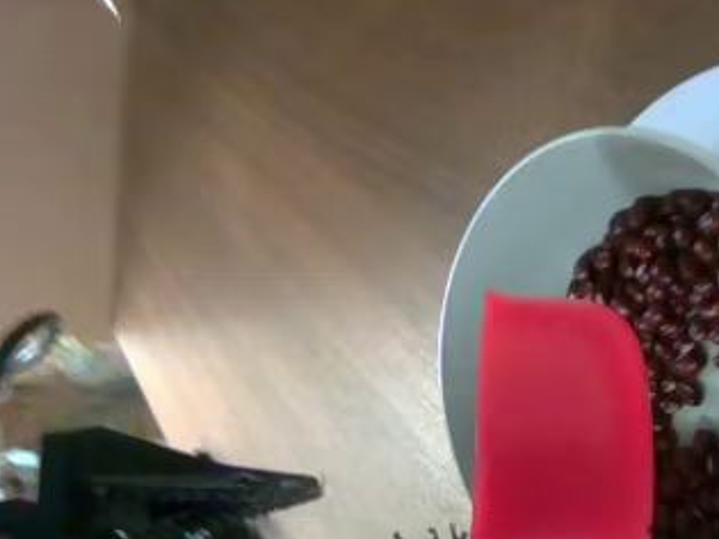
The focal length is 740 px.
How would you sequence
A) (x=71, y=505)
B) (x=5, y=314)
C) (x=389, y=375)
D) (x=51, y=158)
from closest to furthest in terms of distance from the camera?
1. (x=71, y=505)
2. (x=389, y=375)
3. (x=51, y=158)
4. (x=5, y=314)

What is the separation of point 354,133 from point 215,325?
275 millimetres

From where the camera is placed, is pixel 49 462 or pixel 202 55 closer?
pixel 49 462

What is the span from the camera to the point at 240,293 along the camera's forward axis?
0.60 meters

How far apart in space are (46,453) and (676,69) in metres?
0.24

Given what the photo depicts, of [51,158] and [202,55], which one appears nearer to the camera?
[202,55]

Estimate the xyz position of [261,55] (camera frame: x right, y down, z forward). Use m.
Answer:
(-0.066, -0.151, 0.553)

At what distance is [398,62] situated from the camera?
395 millimetres

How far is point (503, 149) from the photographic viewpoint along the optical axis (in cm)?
32.0

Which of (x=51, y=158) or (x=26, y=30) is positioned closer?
(x=26, y=30)

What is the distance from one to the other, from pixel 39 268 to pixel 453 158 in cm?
71.9

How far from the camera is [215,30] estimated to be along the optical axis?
632 millimetres

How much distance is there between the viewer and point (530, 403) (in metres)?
0.11

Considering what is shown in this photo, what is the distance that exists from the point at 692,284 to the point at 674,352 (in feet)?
0.06

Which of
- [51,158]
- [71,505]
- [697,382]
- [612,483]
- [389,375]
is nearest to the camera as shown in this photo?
[612,483]

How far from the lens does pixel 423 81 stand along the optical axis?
37.4 centimetres

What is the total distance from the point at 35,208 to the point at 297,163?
0.52 m

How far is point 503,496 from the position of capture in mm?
102

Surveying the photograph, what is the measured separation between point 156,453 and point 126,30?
710 mm

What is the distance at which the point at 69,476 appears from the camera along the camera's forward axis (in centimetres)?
23.8

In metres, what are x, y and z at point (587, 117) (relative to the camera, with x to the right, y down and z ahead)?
(0.088, -0.058, 0.276)

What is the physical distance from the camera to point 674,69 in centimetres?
24.1

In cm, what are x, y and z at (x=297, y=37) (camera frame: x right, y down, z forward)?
(-3.7, -14.9, 50.0)
